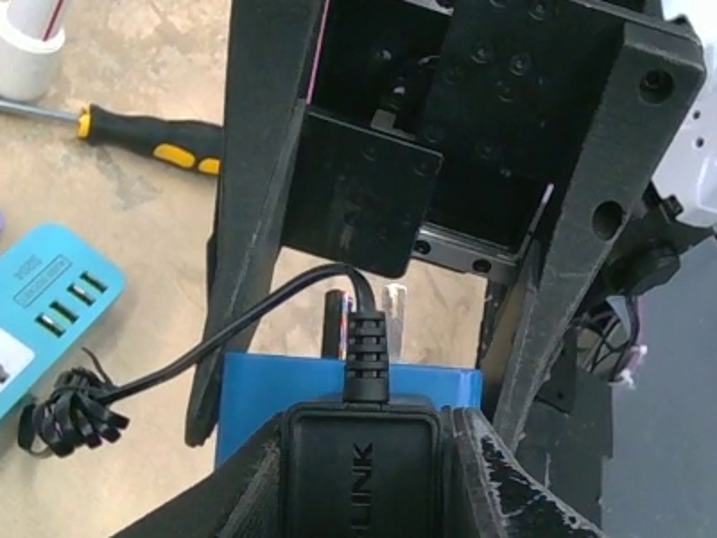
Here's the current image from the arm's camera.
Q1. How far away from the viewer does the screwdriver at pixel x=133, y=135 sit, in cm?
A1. 44.6 cm

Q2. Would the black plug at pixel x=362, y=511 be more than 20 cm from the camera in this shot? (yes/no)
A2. no

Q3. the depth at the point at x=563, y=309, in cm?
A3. 18.3 cm

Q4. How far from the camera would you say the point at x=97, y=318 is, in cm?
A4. 36.2 cm

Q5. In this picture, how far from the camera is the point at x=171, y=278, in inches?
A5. 17.0 in

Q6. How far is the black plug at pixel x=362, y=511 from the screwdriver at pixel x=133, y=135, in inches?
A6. 14.6 in

